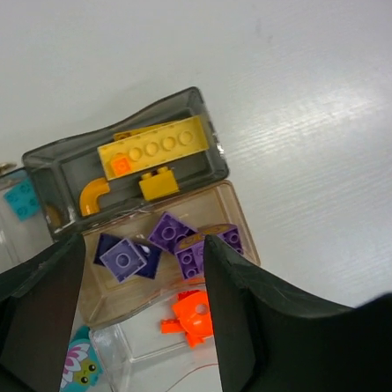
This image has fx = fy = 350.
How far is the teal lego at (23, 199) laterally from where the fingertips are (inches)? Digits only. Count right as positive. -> -4.9
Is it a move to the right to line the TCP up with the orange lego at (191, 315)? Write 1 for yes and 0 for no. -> 1
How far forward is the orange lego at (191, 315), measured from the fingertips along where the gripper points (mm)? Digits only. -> 47
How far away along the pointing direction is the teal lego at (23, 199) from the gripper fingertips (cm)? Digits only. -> 13.5
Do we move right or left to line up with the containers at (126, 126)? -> left
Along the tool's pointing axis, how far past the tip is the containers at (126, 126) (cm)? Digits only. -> 16.6
